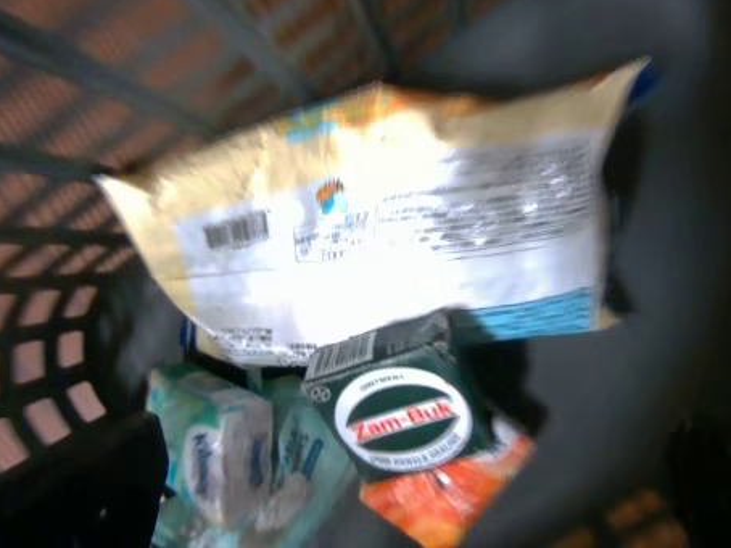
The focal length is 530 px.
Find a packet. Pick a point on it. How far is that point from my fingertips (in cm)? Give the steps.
Where the fingertips would meet: pixel (407, 444), depth ≈ 9.5 cm
Packet: pixel (350, 220), depth ≈ 20.9 cm
Ahead = object depth - fingertip depth = 20.9 - 9.5 = 11.4 cm
Right of the fingertips ≈ -2.4 cm
Down from the fingertips ≈ -4.9 cm
Distance = √(ahead² + right² + down²) = √(11.4² + (-2.4)² + (-4.9)²) = 12.6 cm
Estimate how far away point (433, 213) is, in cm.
20.3
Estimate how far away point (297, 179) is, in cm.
20.6
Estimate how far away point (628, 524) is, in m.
0.247
